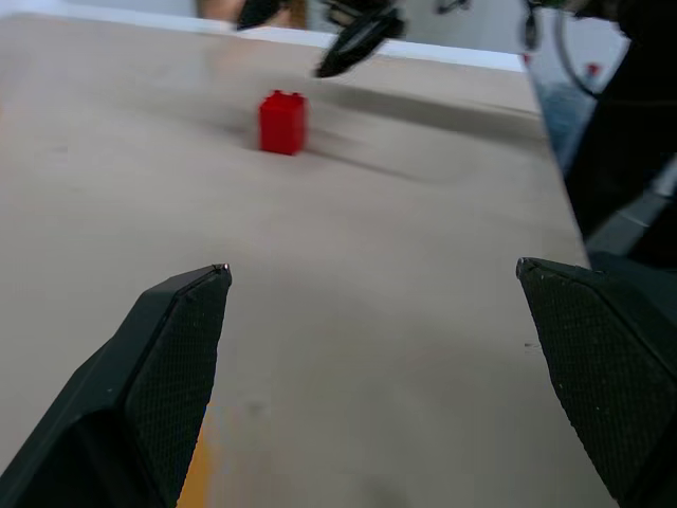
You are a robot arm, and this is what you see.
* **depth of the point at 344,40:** 34.5 centimetres
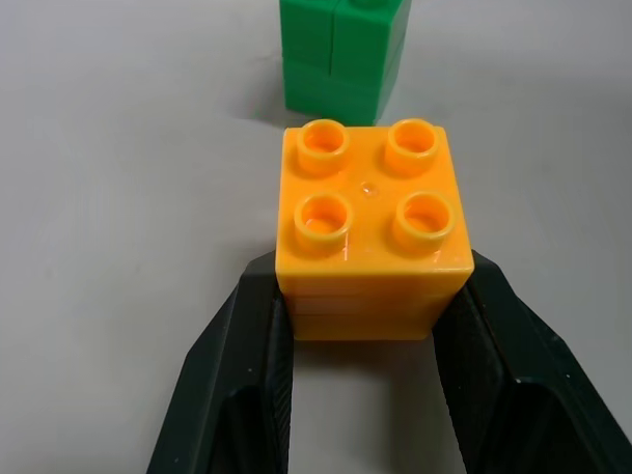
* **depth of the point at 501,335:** 6.4 centimetres
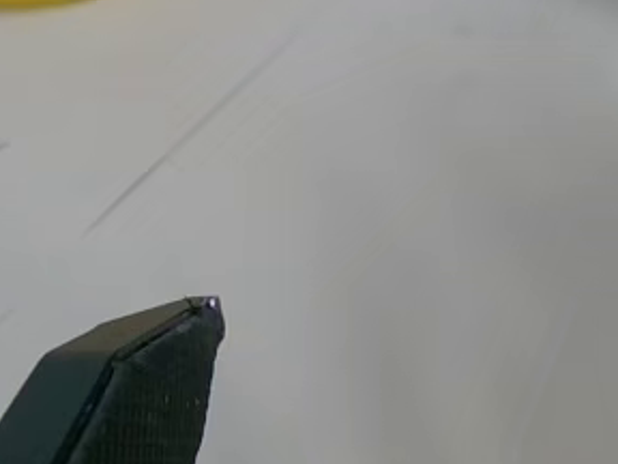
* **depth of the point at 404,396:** 20.5 centimetres
